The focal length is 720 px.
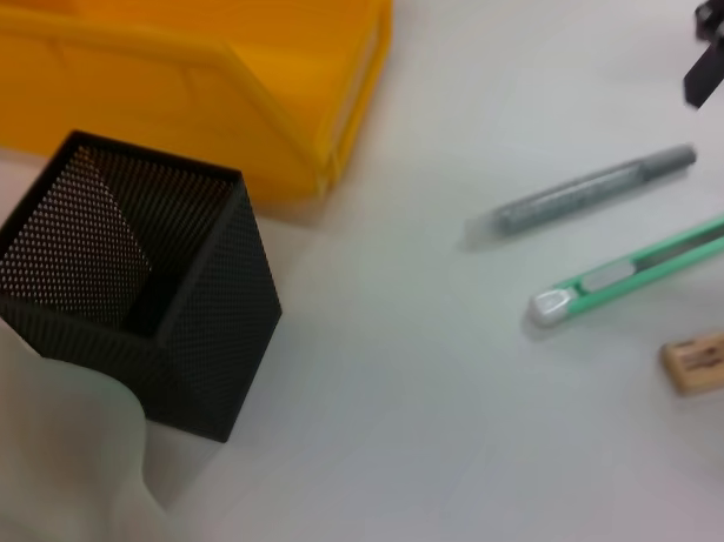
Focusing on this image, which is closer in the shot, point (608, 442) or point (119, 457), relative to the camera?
point (119, 457)

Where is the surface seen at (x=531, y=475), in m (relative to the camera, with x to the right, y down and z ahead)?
(0.071, 0.086, 0.303)

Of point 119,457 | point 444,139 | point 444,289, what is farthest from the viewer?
point 444,139

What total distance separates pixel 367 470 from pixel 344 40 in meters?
0.243

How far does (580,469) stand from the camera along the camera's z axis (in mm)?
304

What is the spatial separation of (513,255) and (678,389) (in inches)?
3.81

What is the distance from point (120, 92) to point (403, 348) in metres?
0.175

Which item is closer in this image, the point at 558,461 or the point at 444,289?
the point at 558,461

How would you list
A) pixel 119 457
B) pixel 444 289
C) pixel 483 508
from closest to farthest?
pixel 119 457 → pixel 483 508 → pixel 444 289

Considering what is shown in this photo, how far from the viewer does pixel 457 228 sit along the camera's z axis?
0.372 metres

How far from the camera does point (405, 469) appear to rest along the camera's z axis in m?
0.307

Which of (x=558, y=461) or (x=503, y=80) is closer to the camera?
(x=558, y=461)

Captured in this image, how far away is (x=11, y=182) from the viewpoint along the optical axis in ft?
1.315

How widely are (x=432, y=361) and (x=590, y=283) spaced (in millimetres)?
83

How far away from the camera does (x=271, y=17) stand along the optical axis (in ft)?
1.380

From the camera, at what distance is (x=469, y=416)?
0.318 meters

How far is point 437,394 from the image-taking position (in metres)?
0.325

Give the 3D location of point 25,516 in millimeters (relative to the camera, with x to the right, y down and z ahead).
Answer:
(-139, 102, 297)

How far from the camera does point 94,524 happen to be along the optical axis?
293 mm

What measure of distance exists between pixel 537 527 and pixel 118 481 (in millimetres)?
165

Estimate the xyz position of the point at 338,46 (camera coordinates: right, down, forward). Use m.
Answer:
(-0.014, -0.131, 0.419)

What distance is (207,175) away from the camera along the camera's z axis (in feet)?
0.870

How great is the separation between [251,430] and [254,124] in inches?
5.36
